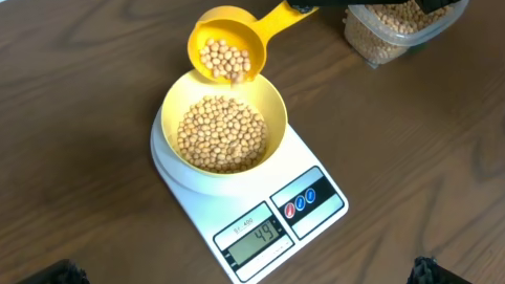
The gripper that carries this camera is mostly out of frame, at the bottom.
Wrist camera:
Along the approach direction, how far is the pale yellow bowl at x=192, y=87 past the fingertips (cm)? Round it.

27 cm

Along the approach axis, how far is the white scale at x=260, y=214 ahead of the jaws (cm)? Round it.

22 cm

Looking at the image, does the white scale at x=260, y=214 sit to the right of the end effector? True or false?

True

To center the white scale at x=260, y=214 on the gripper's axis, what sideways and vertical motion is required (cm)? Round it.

Right: 1 cm / down: 13 cm

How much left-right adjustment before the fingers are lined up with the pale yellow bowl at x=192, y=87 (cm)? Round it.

Left: 6 cm

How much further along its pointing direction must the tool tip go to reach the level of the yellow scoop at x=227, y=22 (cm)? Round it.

21 cm

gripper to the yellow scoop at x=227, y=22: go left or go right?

Left

